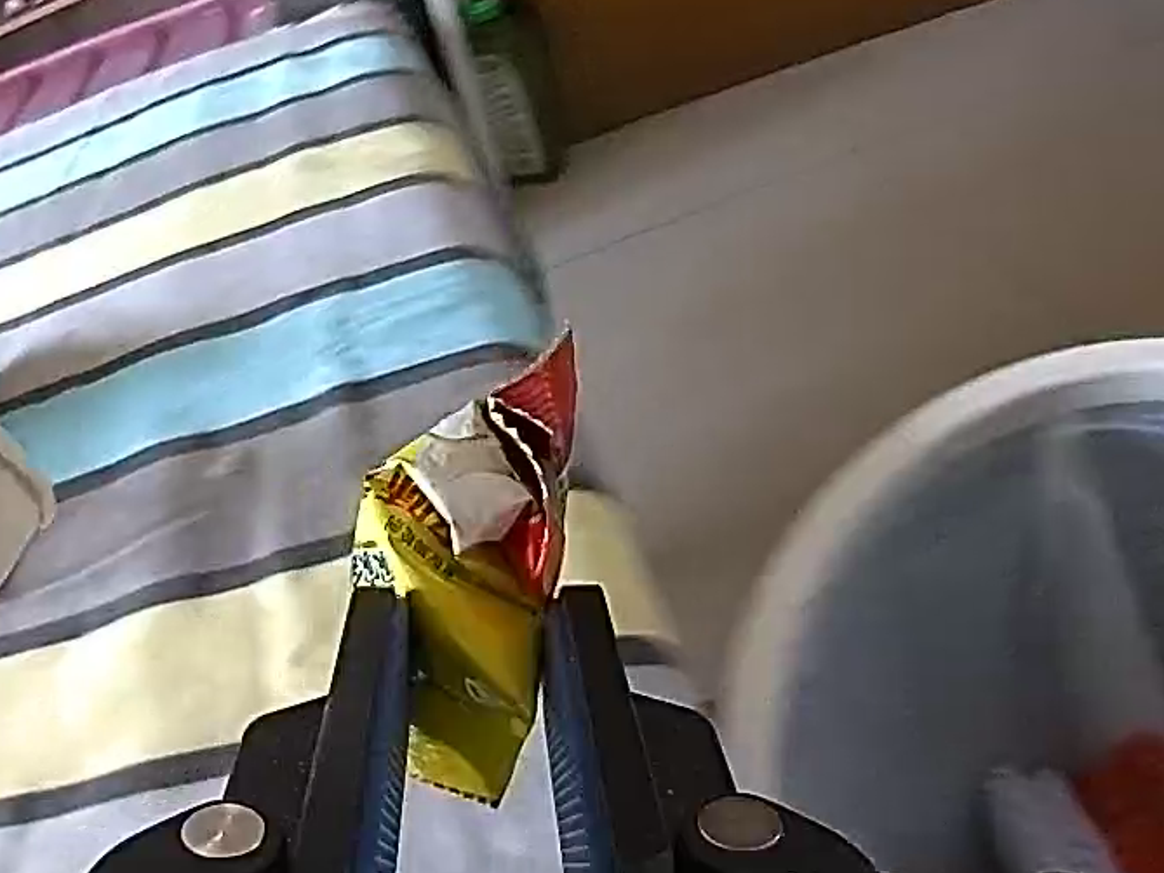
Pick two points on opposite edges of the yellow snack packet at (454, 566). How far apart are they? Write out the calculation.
Physical size ≈ 4.6 cm
Edge pixels: (424, 780), (478, 399)
Apparent size = √((478 - 424)² + (780 - 399)²) = 385 px
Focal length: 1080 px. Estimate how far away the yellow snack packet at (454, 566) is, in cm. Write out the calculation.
Distance = focal length × physical size / apparent size = 1080 × 4.6 / 385 = 12.9 cm
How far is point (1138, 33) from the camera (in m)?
1.264
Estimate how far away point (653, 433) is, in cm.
95.4
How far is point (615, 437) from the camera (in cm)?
96.2
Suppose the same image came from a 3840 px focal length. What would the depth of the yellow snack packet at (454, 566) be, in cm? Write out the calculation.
Distance = focal length × physical size / apparent size = 3840 × 4.6 / 385 = 45.9 cm
